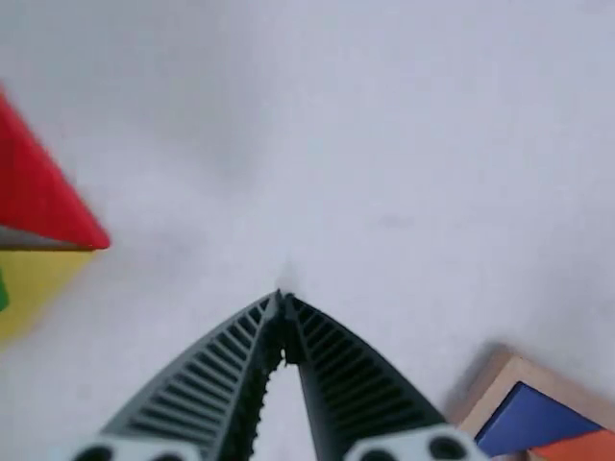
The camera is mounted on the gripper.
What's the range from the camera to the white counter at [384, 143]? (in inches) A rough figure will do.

about 6 inches

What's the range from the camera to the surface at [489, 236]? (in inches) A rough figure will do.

about 6 inches

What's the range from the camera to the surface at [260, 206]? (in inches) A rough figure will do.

about 6 inches

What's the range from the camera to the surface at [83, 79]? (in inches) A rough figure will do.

about 6 inches

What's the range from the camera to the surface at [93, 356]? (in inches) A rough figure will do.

about 7 inches

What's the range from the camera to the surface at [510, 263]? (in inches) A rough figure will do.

about 7 inches

